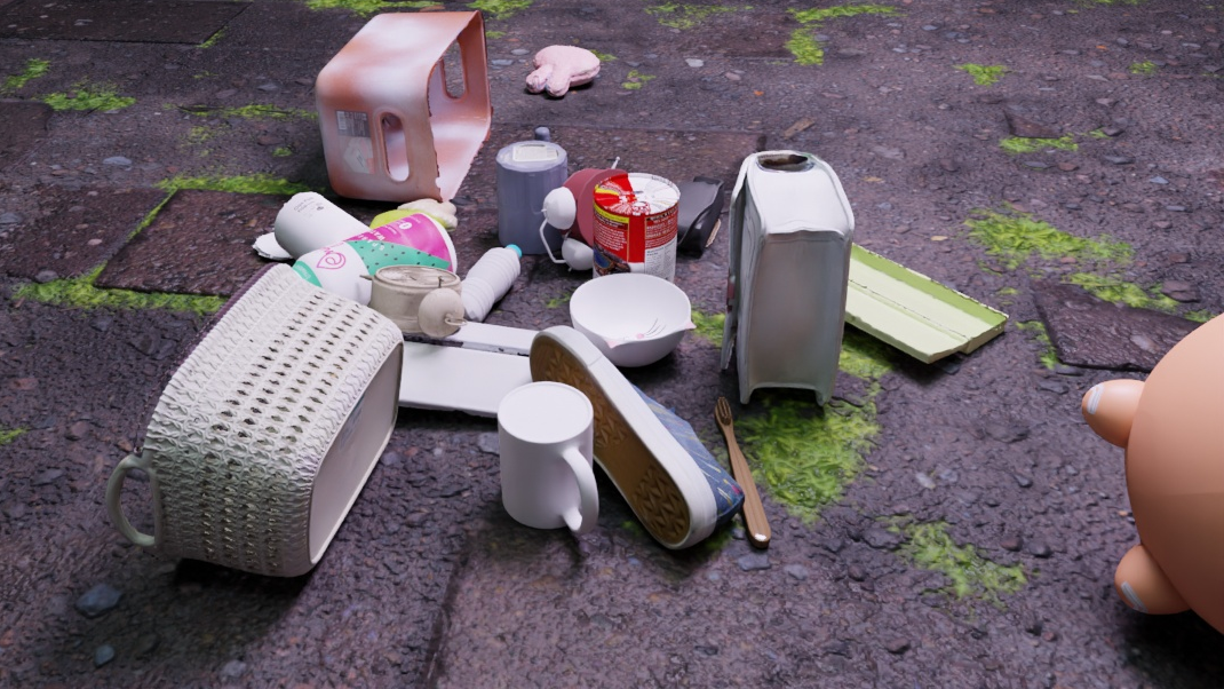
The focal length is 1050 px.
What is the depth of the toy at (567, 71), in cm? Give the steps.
Edges: (528, 75), (597, 75)
Physical span ~ 10.4 cm
Span in pixels = 597 - 528 = 69 px
Depth = focal length * physical span / span in pixels = 1050 * 10.4 / 69 = 158.3 cm
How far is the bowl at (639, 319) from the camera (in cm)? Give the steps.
Edges: (571, 322), (693, 323)
Physical span ~ 11.7 cm
Span in pixels = sqrt((693 - 571)**2 + (323 - 322)**2) = 122 px
Depth = focal length * physical span / span in pixels = 1050 * 11.7 / 122 = 100.7 cm
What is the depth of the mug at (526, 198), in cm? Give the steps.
Edges: (538, 126), (538, 254)
Physical span ~ 14.6 cm
Span in pixels = 254 - 126 = 128 px
Depth = focal length * physical span / span in pixels = 1050 * 14.6 / 128 = 119.8 cm
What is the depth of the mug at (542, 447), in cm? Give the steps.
Edges: (543, 381), (551, 529)
Physical span ~ 11.5 cm
Span in pixels = sqrt((551 - 543)**2 + (529 - 381)**2) = 148 px
Depth = focal length * physical span / span in pixels = 1050 * 11.5 / 148 = 81.6 cm
